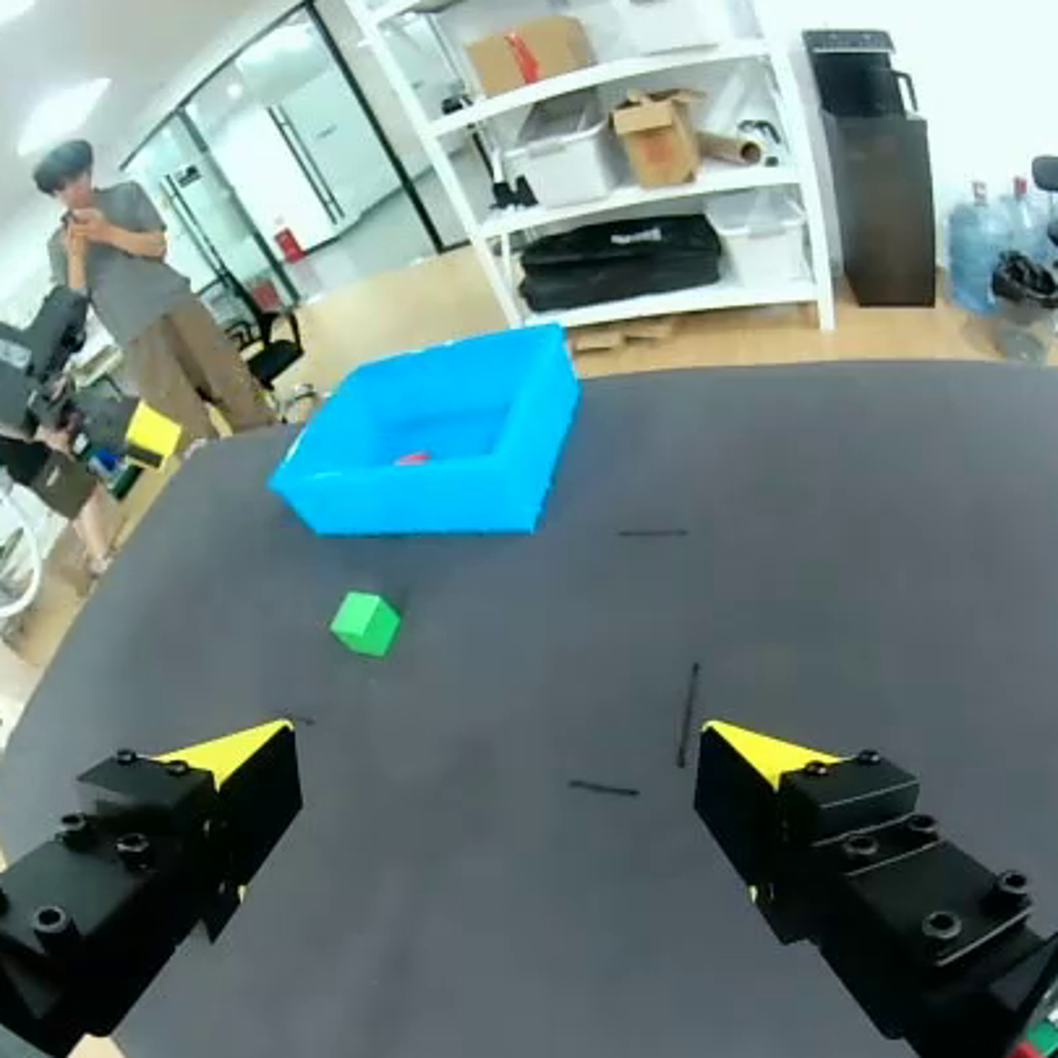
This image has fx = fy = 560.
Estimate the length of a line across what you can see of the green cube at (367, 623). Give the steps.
Physical size ~ 4.5 cm
Endpoints: (337, 608), (395, 638)
Size in pixels = sqrt((395 - 337)**2 + (638 - 608)**2) = 65 px
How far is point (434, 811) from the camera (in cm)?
27.4
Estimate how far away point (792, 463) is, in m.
0.336
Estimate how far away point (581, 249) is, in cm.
174.3
